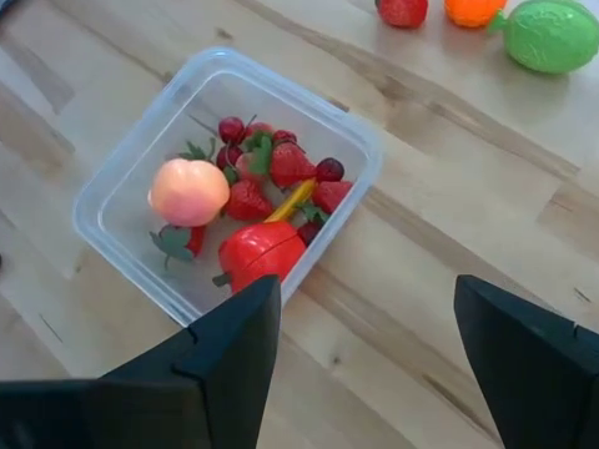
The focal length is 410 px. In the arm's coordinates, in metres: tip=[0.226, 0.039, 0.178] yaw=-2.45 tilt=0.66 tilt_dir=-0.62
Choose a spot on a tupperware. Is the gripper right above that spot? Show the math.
Tupperware: pixel (111, 187)
Spot straight below the gripper: (405, 320)
Error right in the image ≈ -0.205 m
Error up in the image ≈ 0.092 m
Image right, in the arm's axes = (cos(yaw), sin(yaw)) = (cos(-2.45), sin(-2.45)) = (-0.770, -0.638)
Image up, in the arm's axes = (-sin(yaw), cos(yaw)) = (0.638, -0.770)
Move = error right × image right + error up × image up = -0.205 × (-0.770, -0.638) + 0.092 × (0.638, -0.770) = (0.217, 0.060) m
New position = tip + move = (0.226, 0.039) + (0.217, 0.060) = (0.443, 0.099) m
Distance to move = √(0.217² + 0.060²) = 0.225 m
Lined up (within 0.02 m)? 0.225 ≥ 0.02, so no
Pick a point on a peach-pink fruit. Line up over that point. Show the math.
Peach-pink fruit: pixel (187, 191)
Spot straight below the gripper: (405, 320)
Error right in the image ≈ -0.142 m
Error up in the image ≈ 0.084 m
Image right, in the arm's axes = (cos(yaw), sin(yaw)) = (cos(-2.45), sin(-2.45)) = (-0.770, -0.638)
Image up, in the arm's axes = (-sin(yaw), cos(yaw)) = (0.638, -0.770)
Move = error right × image right + error up × image up = -0.142 × (-0.770, -0.638) + 0.084 × (0.638, -0.770) = (0.163, 0.026) m
New position = tip + move = (0.226, 0.039) + (0.163, 0.026) = (0.389, 0.065) m
Distance to move = √(0.163² + 0.026²) = 0.165 m
Already lined up (within 0.02 m)? 0.165 ≥ 0.02, so no
